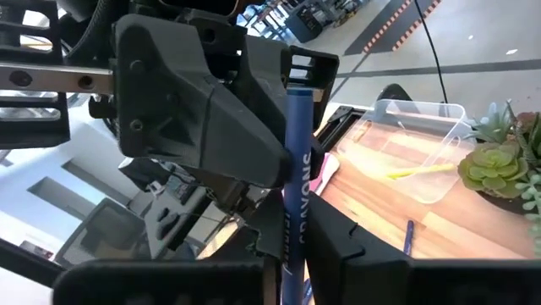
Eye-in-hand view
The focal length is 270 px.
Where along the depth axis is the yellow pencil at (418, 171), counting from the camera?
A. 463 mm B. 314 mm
A
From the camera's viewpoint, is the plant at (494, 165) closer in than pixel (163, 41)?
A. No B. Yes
A
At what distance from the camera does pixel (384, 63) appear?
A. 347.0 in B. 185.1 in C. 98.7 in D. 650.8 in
C
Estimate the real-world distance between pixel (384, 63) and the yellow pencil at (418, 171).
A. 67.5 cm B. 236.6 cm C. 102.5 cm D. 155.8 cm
B
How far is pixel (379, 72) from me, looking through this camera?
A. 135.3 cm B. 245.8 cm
B
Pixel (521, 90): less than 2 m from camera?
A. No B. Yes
B
